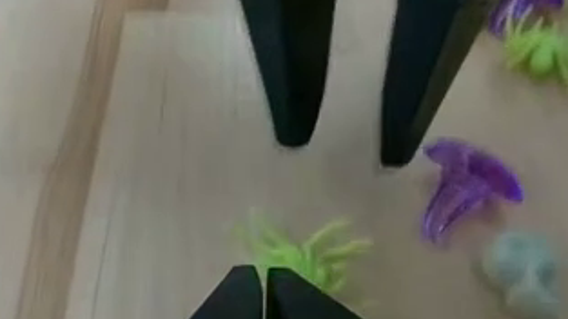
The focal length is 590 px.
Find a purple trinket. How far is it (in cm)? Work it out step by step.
Position in the image: (467, 187)
Endpoints: (435, 140), (472, 211)
Size in pixels = √((472 − 435)² + (211 − 140)²) = 80 px
True size ≈ 1.9 cm
Depth = focal length × true size / size in pixels = 590 × 1.9 / 80 = 14.0 cm
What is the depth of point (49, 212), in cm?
14.1
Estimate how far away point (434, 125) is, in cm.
15.5
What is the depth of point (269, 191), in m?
0.143
